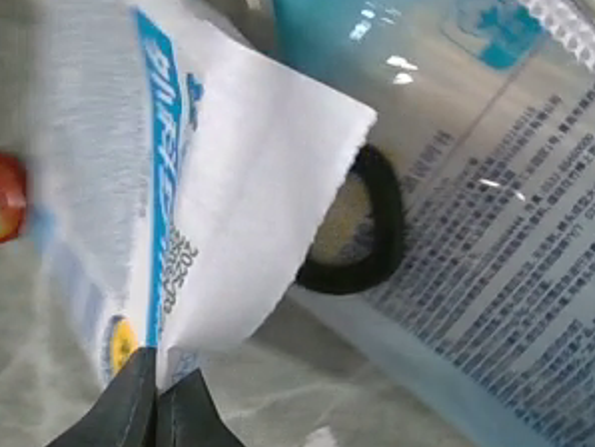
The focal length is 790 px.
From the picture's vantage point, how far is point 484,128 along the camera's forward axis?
6.35 inches

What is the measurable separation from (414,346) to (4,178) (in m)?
0.115

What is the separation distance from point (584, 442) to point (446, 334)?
0.034 meters

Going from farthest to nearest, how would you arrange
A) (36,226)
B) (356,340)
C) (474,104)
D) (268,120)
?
(36,226) → (356,340) → (474,104) → (268,120)

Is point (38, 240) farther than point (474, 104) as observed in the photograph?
Yes

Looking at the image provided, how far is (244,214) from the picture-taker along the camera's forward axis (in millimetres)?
119

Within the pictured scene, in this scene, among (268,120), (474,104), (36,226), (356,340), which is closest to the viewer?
(268,120)

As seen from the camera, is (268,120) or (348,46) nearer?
(268,120)

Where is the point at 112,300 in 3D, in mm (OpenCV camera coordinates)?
(-42, 17, 174)

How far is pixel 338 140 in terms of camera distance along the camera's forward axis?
11.7 centimetres

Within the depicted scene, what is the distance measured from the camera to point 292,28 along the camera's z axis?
17.2 centimetres

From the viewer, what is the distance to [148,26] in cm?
14.3

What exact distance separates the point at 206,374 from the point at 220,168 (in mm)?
101

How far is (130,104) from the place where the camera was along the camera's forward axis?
15.6 centimetres

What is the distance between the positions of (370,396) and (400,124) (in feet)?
0.221

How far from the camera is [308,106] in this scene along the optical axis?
0.382ft

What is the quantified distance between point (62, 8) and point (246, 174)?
0.292 ft

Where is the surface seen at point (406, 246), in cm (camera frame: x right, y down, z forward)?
(2.2, 0.5, 16.7)

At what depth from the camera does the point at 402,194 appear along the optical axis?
0.545ft

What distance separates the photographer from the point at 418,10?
0.540 ft

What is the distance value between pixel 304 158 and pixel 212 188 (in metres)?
0.014

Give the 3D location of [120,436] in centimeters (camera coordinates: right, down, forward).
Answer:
(-2.2, 2.6, 9.4)

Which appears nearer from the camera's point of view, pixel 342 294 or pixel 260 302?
pixel 260 302
